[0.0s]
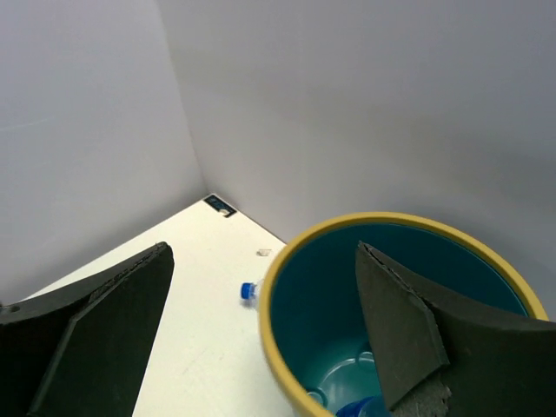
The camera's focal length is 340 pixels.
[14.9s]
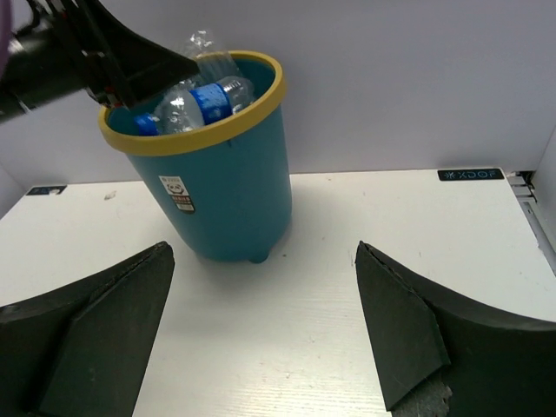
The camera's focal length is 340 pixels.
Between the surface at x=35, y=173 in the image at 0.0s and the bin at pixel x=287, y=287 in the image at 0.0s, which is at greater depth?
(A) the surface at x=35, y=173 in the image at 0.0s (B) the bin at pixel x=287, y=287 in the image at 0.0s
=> A
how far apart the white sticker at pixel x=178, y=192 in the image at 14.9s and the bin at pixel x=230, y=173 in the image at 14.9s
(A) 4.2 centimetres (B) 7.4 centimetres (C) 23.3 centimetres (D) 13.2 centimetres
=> B
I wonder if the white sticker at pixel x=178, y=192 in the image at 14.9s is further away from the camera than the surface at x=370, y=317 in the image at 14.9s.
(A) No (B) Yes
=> B
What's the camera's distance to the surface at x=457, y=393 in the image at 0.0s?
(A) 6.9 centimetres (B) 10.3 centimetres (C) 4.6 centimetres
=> A
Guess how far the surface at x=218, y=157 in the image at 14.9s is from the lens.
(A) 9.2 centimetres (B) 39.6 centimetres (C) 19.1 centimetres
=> B
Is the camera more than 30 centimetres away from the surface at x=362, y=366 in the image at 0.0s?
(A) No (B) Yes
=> B
